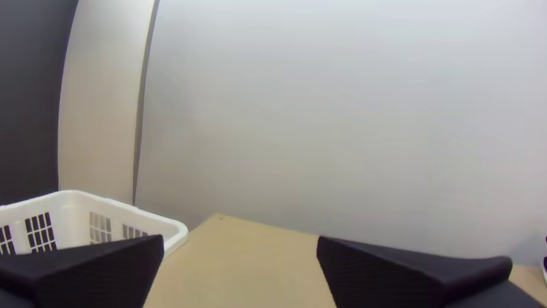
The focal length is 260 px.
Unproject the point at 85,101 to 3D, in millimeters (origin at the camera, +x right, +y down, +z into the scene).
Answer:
(-762, -237, 863)

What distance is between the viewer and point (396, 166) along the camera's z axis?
63.0 cm

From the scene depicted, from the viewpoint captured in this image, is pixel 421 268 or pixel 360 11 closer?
pixel 421 268

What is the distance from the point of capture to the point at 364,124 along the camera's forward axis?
2.111ft

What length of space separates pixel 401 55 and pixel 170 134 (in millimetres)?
713

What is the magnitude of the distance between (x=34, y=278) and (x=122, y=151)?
3.059 feet

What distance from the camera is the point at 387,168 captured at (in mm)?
636

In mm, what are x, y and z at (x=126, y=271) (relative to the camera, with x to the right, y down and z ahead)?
(-46, 37, 67)

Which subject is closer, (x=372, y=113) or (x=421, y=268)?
(x=421, y=268)

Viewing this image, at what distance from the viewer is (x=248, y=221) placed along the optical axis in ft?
1.912

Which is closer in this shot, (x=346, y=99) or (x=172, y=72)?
(x=346, y=99)

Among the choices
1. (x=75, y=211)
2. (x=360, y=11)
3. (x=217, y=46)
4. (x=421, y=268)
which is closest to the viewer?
(x=421, y=268)

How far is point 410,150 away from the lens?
2.031 feet

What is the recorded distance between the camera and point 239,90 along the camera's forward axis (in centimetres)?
71.2

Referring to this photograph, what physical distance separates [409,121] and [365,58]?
0.640 ft

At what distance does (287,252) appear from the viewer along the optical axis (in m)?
0.465

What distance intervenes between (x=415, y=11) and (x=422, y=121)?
0.316 meters

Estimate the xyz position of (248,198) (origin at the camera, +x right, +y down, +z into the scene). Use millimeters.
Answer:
(-70, 125, 724)

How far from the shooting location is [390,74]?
0.618 meters

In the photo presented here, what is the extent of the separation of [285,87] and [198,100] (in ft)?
0.847

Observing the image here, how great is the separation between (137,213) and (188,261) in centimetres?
19.9

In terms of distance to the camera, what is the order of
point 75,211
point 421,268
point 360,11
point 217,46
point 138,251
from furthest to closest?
point 217,46
point 360,11
point 75,211
point 138,251
point 421,268

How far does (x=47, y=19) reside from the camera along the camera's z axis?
2.337ft
